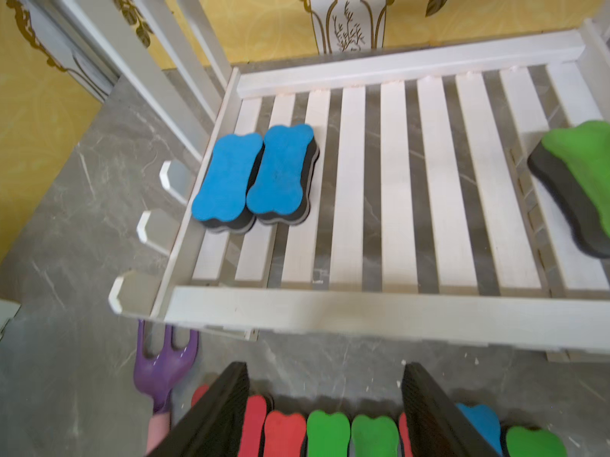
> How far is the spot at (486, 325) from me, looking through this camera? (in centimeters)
11.8 centimeters or so.
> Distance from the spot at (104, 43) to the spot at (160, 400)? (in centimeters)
Somewhere around 28.8 centimeters.
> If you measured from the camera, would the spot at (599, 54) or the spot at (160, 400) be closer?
That's the spot at (599, 54).
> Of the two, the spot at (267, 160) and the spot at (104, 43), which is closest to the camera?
the spot at (104, 43)
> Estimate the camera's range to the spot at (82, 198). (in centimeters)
44.6 centimeters.
